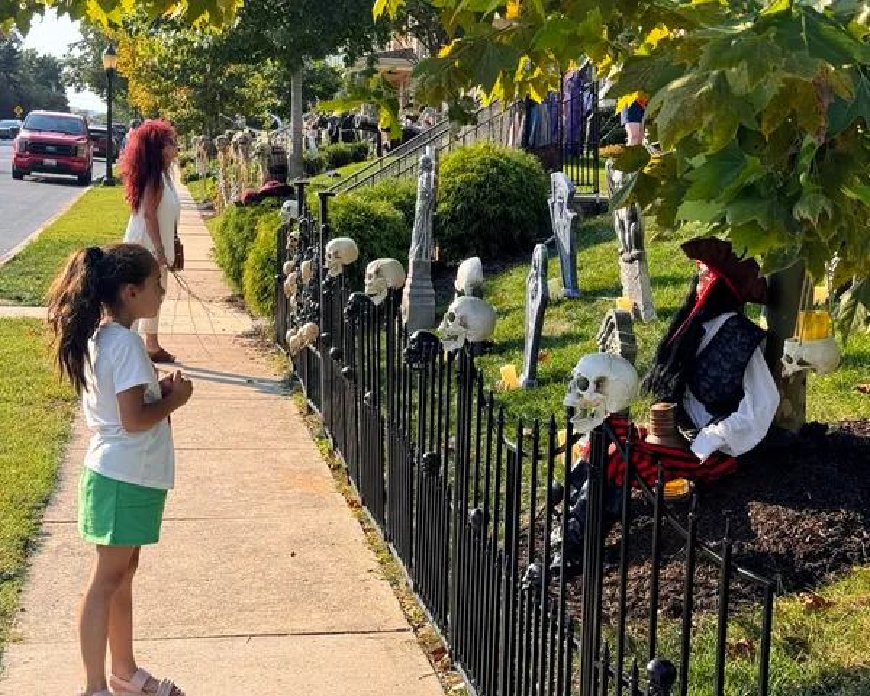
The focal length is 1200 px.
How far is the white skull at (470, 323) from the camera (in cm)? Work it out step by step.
Endpoints: (438, 326), (495, 326)
Real span ≈ 20.8 cm
Span in the image = 495 - 438 = 57 px
Depth = focal length · real span / span in the image = 1200 · 20.8 / 57 = 437.9 cm
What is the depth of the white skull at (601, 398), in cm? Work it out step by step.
Endpoints: (588, 353), (588, 433)
Real span ≈ 22.7 cm
Span in the image = 433 - 353 = 80 px
Depth = focal length · real span / span in the image = 1200 · 22.7 / 80 = 340.5 cm
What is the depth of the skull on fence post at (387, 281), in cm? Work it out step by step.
Endpoints: (379, 258), (379, 304)
Real span ≈ 24.7 cm
Span in the image = 304 - 258 = 46 px
Depth = focal length · real span / span in the image = 1200 · 24.7 / 46 = 644.3 cm
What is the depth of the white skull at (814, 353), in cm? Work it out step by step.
Endpoints: (781, 358), (840, 354)
Real span ≈ 21.3 cm
Span in the image = √((840 - 781)² + (358 - 354)²) = 59 px
Depth = focal length · real span / span in the image = 1200 · 21.3 / 59 = 433.2 cm
